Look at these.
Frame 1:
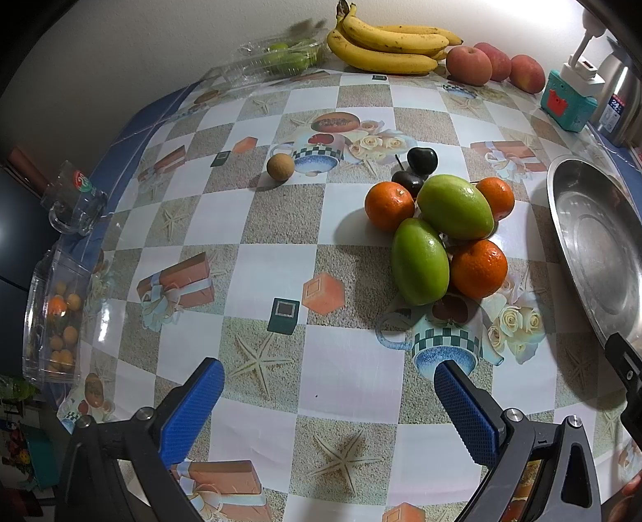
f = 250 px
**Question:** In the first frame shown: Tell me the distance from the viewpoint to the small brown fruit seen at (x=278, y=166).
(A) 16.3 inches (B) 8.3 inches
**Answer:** B

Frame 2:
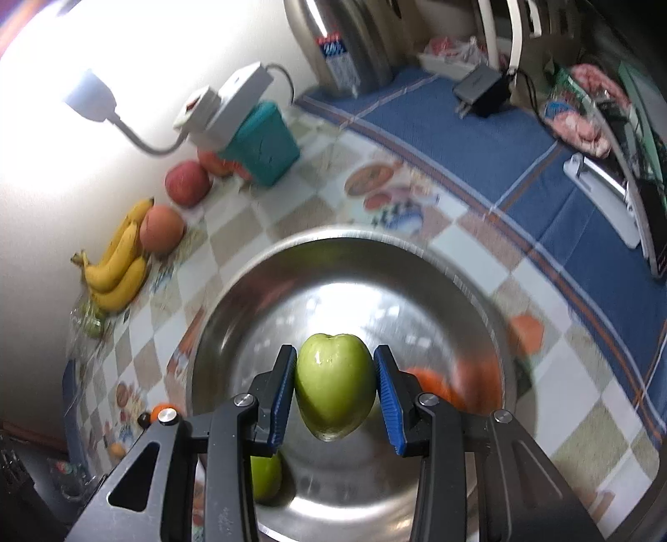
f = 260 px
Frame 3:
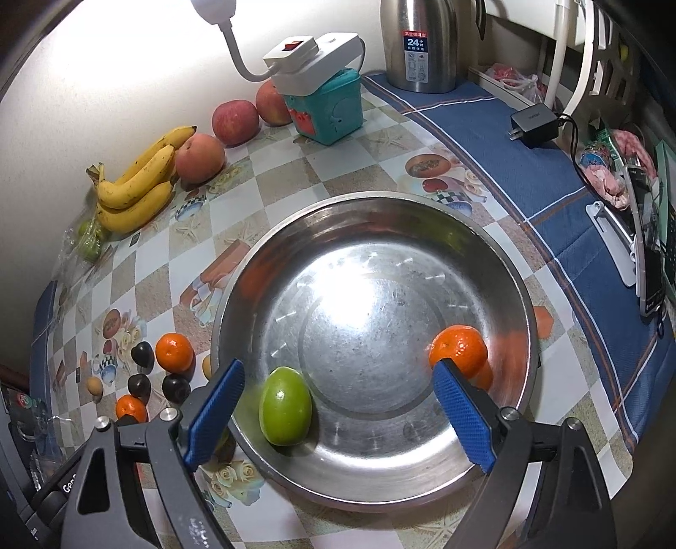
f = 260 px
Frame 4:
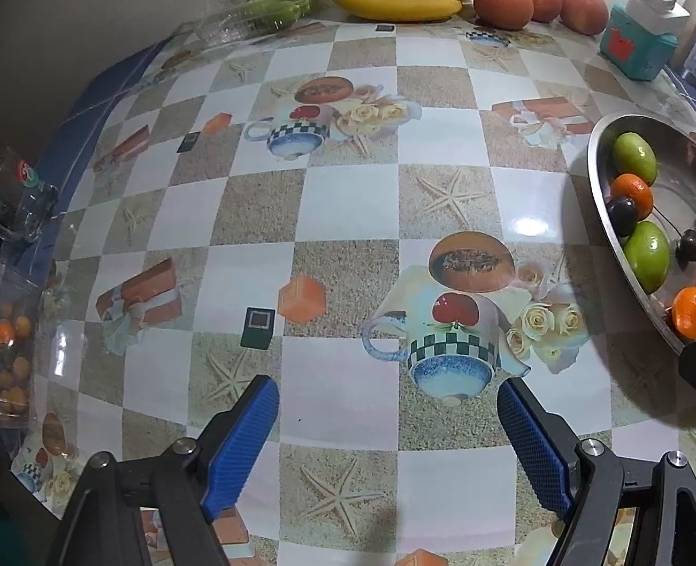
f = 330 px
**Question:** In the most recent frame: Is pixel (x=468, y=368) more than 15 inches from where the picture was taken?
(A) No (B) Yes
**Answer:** A

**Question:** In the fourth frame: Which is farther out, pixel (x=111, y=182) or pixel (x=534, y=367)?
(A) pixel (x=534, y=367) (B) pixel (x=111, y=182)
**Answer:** B

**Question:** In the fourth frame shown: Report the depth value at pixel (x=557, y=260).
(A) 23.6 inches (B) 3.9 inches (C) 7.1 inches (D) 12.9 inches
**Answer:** C

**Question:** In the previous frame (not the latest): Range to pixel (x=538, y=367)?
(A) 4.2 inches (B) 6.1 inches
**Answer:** B

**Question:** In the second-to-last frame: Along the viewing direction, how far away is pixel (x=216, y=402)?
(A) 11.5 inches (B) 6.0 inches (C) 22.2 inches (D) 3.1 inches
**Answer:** D

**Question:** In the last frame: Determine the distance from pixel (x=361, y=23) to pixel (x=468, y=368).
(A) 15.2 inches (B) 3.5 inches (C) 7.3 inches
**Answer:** A

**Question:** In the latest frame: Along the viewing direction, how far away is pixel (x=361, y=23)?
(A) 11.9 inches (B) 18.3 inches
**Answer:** A

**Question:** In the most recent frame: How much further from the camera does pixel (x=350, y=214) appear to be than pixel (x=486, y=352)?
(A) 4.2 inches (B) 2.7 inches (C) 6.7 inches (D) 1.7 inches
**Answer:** D

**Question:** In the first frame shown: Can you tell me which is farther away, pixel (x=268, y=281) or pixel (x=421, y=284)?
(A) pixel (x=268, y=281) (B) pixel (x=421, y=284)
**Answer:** A

